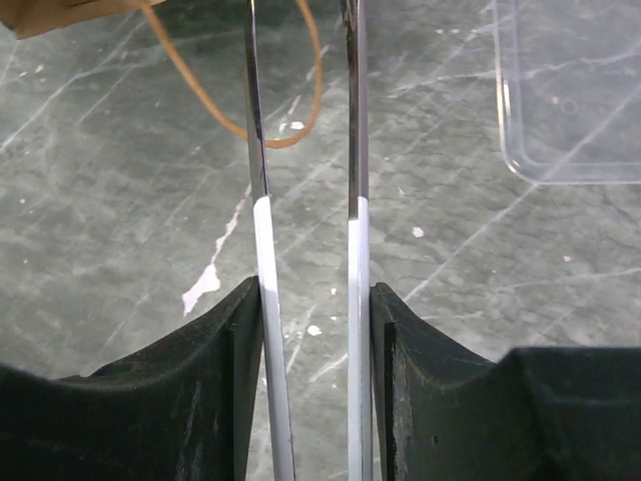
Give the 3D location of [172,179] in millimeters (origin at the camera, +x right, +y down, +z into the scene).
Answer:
(-105, -43, 312)

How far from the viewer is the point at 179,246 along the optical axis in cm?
30.6

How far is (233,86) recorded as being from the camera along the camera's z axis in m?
0.316

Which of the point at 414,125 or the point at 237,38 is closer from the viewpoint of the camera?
the point at 414,125

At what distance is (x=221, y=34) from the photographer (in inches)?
12.67

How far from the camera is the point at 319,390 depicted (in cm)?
28.3

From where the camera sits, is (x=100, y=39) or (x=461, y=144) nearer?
(x=461, y=144)

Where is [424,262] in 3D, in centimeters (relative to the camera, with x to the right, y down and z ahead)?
(6.9, 1.4, 28.6)

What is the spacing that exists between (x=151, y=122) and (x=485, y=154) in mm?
238

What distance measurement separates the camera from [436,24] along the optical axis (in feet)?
0.999

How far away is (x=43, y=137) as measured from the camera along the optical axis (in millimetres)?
327

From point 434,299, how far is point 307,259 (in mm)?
88

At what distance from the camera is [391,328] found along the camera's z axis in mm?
99

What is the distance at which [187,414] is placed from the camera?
68 mm

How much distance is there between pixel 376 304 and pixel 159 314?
0.729 ft

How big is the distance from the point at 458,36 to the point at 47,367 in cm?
36.9

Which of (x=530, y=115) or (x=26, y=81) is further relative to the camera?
(x=26, y=81)
